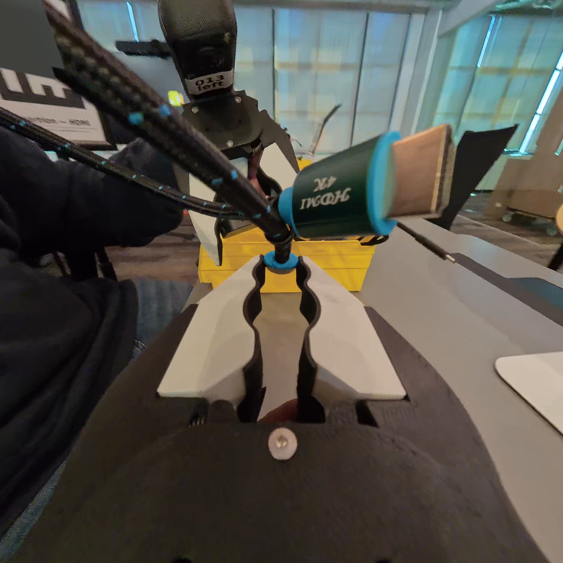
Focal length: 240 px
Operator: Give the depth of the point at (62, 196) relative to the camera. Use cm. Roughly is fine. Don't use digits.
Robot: Thirty-two centimetres
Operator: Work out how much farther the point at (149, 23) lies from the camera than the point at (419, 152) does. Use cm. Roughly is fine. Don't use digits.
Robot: Three hundred forty centimetres
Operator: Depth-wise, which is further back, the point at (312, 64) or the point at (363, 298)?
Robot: The point at (312, 64)
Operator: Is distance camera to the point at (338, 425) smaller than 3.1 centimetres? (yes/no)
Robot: No
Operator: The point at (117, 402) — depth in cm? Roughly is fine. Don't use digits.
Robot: Six centimetres
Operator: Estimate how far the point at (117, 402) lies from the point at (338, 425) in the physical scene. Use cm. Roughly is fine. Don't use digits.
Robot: Six centimetres
